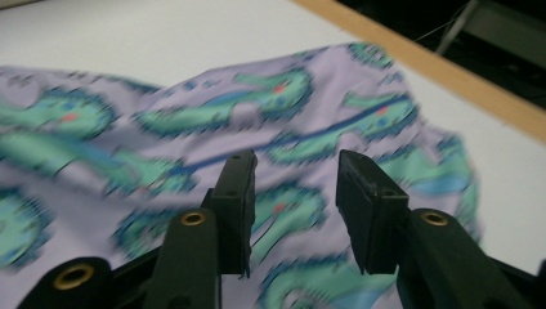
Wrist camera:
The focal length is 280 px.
**Question:** distance the blurred fabric at [193, 121] and the spot at pixel [21, 211]
Round it.
**Answer:** 11 centimetres

**Question:** What's the as-the-crow-flies distance from the spot at pixel [291, 121] to the spot at pixel [326, 110]? Round it.
**Answer:** 3 centimetres

**Question:** Estimate the real-world distance between the spot at pixel [17, 225] and the spot at pixel [294, 247]. Round it.
**Answer:** 15 centimetres

